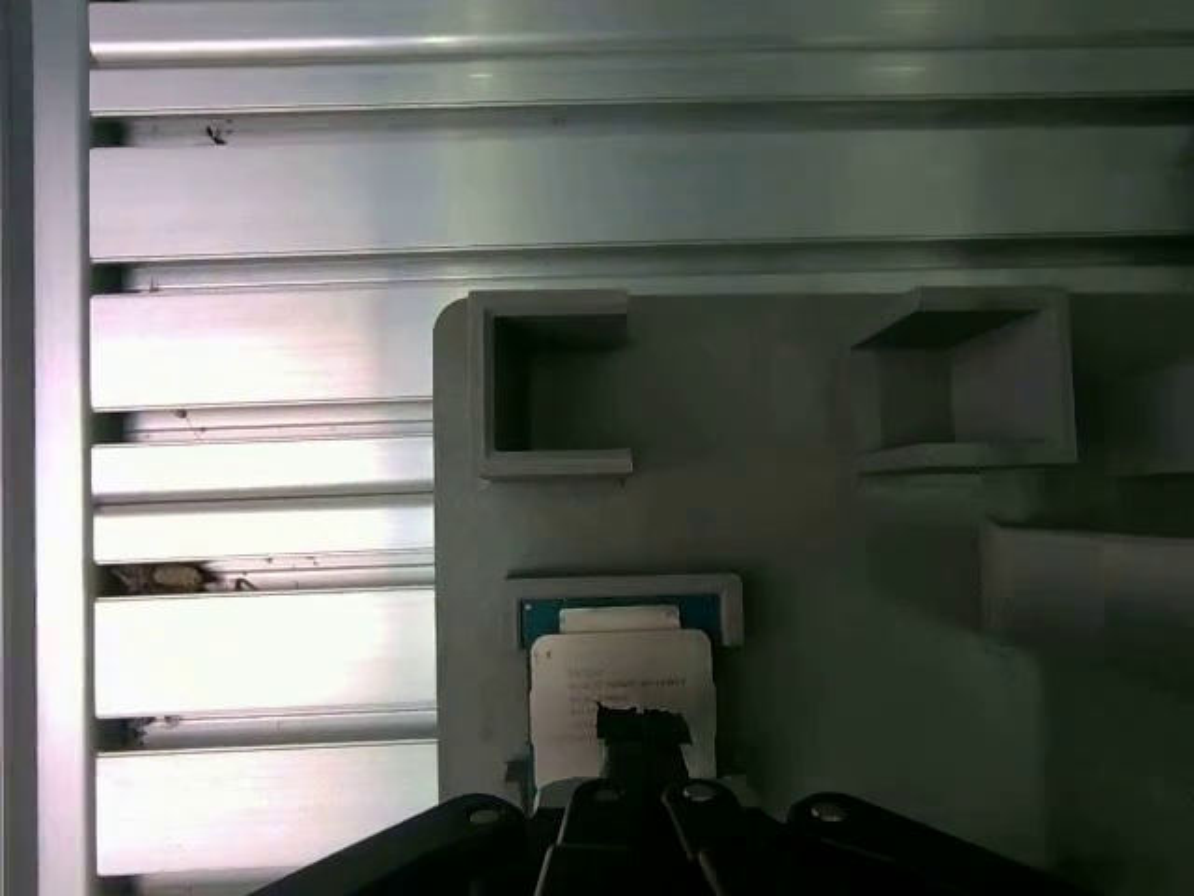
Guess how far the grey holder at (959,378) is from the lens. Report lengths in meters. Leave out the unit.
0.19

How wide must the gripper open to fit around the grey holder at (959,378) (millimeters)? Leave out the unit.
50

